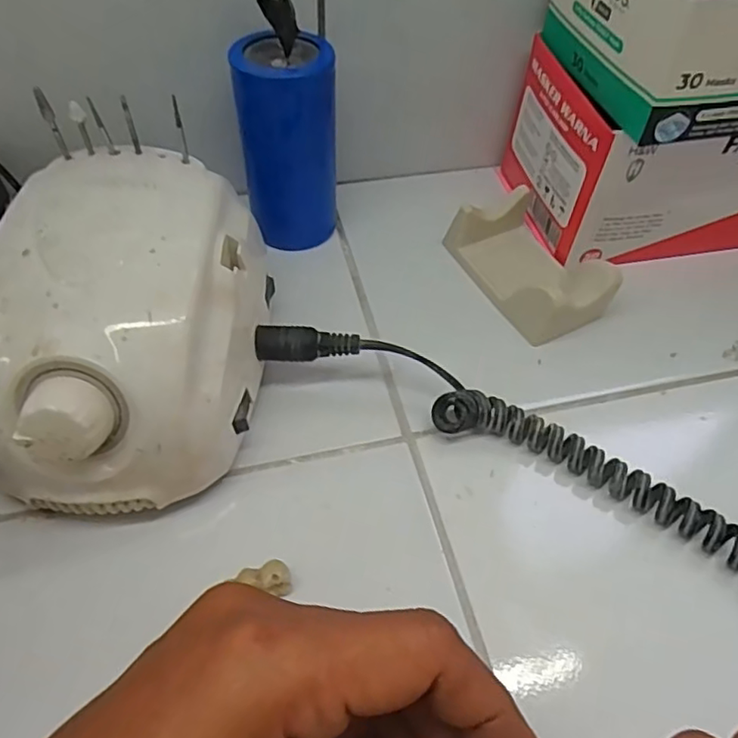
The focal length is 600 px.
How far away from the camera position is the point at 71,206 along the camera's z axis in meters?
0.23

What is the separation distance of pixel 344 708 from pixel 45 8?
0.37m

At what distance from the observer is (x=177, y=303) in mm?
223

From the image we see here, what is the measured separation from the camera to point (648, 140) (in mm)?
266

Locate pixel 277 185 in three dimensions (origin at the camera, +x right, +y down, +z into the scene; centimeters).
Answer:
(-4.8, -9.7, 32.1)

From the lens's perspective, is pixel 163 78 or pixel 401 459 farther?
pixel 163 78

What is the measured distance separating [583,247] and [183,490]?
24.1 centimetres

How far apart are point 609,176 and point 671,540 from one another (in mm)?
172

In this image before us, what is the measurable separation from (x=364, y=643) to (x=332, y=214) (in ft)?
0.85

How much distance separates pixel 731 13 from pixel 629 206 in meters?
0.10

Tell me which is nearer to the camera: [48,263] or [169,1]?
[48,263]

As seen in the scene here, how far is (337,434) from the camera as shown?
10.82 inches

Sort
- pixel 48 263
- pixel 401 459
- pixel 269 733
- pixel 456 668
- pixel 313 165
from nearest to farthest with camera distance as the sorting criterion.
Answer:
pixel 269 733 < pixel 456 668 < pixel 48 263 < pixel 401 459 < pixel 313 165

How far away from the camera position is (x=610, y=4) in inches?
10.50

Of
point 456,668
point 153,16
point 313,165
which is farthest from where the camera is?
point 153,16

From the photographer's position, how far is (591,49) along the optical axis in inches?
11.25

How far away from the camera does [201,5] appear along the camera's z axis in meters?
0.40

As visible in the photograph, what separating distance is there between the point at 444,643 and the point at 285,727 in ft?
0.15

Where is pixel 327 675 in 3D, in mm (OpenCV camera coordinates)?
(-10, 73, 144)

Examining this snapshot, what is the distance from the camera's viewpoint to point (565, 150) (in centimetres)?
31.6

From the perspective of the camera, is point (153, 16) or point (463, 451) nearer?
point (463, 451)

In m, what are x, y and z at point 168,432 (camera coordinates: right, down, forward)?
(-0.074, 0.023, 0.221)

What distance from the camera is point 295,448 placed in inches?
10.63
